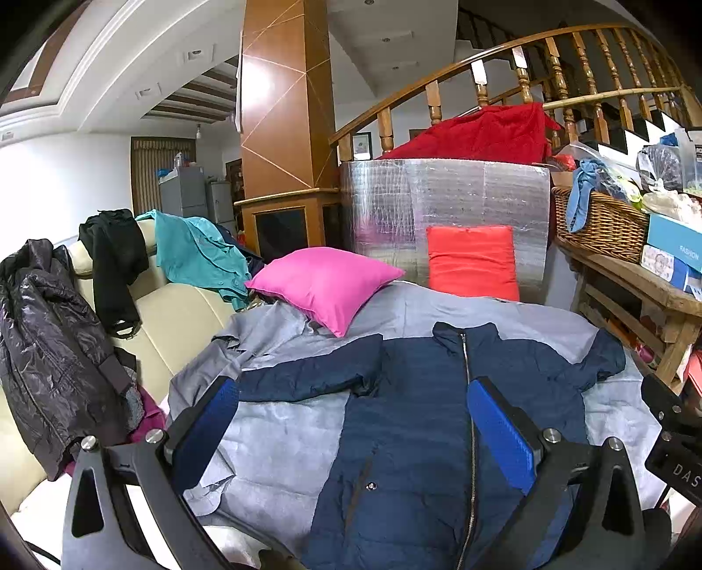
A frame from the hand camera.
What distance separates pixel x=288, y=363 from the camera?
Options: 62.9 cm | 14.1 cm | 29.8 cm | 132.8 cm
62.9 cm
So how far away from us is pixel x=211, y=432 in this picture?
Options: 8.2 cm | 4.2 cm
8.2 cm
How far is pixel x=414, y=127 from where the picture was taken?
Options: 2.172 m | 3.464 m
3.464 m
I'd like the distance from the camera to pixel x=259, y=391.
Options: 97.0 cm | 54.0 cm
54.0 cm
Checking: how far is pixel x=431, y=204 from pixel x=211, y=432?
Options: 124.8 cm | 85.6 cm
124.8 cm
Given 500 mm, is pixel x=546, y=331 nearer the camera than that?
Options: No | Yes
No
